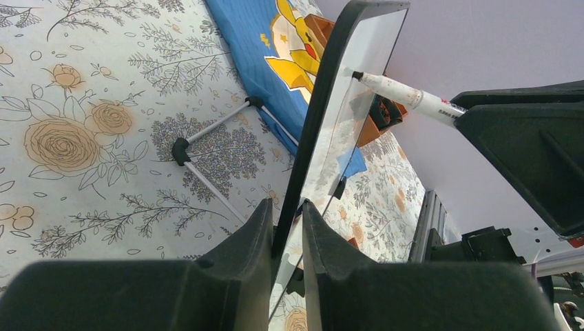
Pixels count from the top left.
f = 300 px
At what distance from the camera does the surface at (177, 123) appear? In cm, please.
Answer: 26.5 cm
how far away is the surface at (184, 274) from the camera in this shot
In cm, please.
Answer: 3.3 cm
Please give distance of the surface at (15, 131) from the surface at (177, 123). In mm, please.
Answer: 112 mm
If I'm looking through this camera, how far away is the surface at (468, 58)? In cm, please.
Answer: 73.2 cm
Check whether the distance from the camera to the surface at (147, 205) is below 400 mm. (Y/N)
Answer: Y
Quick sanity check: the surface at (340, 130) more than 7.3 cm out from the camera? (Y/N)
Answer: Y
